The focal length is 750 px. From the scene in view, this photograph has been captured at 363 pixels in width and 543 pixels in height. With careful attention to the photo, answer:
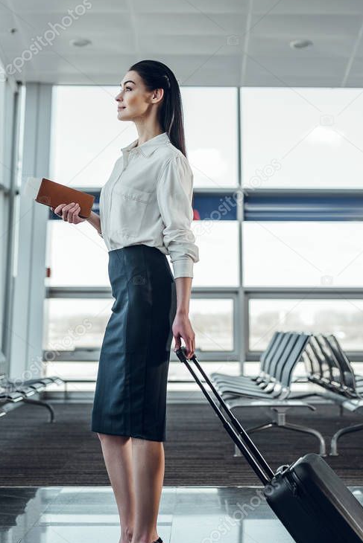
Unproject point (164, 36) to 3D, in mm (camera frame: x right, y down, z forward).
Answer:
(-171, -2343, 7383)

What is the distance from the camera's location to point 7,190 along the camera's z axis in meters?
8.68

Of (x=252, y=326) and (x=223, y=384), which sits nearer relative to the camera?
(x=223, y=384)

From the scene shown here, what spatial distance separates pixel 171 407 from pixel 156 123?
596 cm

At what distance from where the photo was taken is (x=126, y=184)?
84.8 inches

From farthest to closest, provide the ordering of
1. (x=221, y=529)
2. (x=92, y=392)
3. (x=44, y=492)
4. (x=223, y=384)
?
(x=92, y=392) → (x=223, y=384) → (x=44, y=492) → (x=221, y=529)

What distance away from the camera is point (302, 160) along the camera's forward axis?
905 cm

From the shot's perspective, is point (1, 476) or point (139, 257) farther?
point (1, 476)

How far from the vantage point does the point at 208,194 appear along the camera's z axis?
896cm

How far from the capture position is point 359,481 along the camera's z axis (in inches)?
148

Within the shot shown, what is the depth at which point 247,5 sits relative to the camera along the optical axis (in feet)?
22.1

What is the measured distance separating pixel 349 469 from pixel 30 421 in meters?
3.38

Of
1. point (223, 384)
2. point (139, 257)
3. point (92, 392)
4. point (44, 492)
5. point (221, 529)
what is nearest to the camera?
point (139, 257)

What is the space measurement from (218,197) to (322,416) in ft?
10.2

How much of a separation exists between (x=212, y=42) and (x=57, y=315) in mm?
3632

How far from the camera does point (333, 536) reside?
6.29 ft

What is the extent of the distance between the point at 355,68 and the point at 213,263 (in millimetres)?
2764

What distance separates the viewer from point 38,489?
354 cm

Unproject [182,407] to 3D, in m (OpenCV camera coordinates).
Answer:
(0.02, 1.43, 7.88)

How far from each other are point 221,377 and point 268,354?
1.56 feet

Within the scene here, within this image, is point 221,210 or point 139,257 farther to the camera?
point 221,210

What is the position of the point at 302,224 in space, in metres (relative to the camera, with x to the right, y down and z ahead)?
(1.47, -0.57, 9.02)

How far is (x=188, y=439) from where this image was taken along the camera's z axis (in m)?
5.38
